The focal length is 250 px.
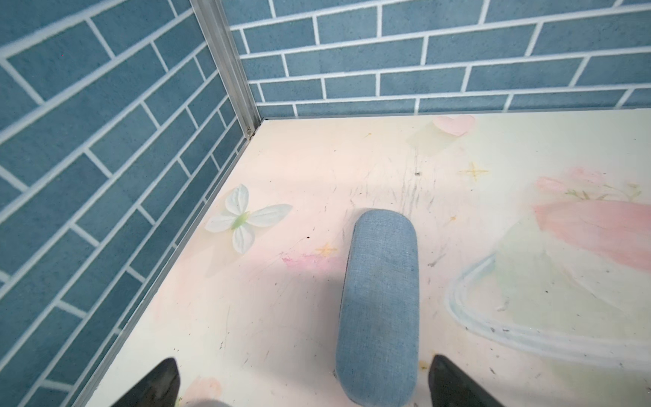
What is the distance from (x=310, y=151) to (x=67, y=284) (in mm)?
331

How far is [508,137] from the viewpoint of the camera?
351 mm

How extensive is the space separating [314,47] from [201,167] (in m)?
0.259

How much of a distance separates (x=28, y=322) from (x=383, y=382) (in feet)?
1.059

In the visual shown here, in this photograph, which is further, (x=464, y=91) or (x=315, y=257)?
(x=464, y=91)

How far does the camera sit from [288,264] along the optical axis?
27.3cm

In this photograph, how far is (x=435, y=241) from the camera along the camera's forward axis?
26.8 centimetres

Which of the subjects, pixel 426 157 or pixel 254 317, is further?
pixel 426 157

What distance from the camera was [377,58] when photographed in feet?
1.344

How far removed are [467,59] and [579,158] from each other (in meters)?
0.177

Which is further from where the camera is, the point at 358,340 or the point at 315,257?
the point at 315,257

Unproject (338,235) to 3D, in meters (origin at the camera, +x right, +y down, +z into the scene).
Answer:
(0.013, 0.036, 0.289)

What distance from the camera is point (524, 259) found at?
0.245m

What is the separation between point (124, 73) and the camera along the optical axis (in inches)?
11.24

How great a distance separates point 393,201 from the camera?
1.015 feet

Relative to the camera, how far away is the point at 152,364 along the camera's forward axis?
220mm

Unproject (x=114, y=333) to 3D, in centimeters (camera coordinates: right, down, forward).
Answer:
(-26.8, 15.3, 28.6)
